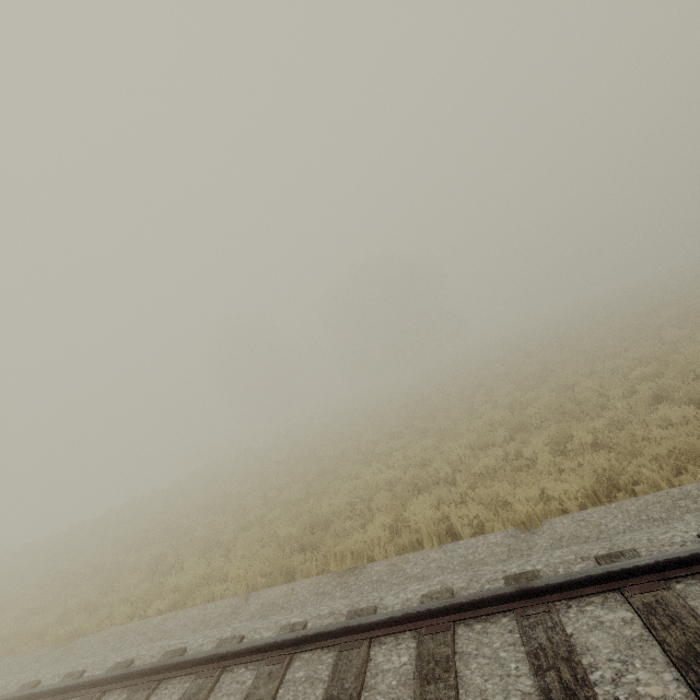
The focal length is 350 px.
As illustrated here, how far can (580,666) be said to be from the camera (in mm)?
3027

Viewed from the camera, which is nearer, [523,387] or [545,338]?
[523,387]

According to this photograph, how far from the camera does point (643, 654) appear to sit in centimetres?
298

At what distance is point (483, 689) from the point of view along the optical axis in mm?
3197

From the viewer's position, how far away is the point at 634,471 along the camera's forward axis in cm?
629

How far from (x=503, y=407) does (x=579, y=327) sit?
1822cm

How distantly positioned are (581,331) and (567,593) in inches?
967

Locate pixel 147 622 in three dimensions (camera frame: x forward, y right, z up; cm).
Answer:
(731, -424, -570)

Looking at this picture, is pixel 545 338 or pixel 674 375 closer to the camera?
pixel 674 375

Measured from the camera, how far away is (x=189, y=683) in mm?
4773

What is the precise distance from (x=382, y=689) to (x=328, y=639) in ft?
3.43

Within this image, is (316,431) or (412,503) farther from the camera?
(316,431)

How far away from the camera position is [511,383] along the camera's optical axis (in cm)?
1633

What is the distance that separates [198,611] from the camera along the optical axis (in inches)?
271

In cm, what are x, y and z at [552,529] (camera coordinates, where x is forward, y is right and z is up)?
(521, 302, -268)

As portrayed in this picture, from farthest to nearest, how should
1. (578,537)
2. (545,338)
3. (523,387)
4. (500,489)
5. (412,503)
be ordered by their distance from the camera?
(545,338)
(523,387)
(412,503)
(500,489)
(578,537)

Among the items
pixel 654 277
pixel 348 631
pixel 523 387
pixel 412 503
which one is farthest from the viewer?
pixel 654 277

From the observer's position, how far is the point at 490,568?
4797mm

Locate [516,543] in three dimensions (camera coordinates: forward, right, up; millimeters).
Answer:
(5234, 2495, -2887)
